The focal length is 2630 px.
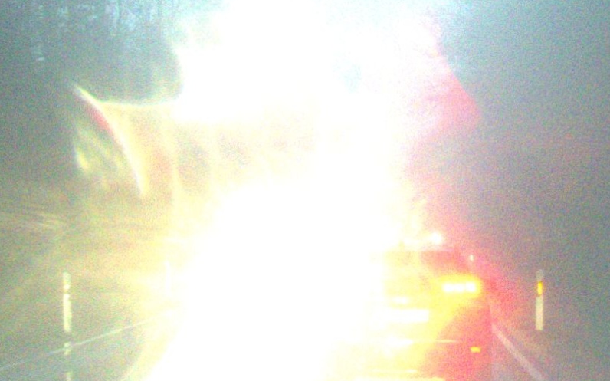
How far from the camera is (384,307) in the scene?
23937mm

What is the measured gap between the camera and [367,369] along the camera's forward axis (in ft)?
78.8

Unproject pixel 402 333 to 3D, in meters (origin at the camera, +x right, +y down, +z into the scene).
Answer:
(0.89, 1.30, 23.88)

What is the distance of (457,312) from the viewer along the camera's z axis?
78.5ft

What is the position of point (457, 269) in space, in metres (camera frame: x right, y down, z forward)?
(1.40, 0.72, 24.07)

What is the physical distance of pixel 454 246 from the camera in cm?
2396

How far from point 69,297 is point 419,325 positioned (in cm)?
2254

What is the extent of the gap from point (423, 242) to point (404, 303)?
59 centimetres

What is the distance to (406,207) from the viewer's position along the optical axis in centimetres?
2405

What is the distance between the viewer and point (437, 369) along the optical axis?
24.0m

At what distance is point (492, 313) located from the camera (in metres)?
24.0

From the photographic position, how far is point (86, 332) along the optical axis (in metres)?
45.7

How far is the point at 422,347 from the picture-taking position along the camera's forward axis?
23902 millimetres

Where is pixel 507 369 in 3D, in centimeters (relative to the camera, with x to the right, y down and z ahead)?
(185, 162, 2392)
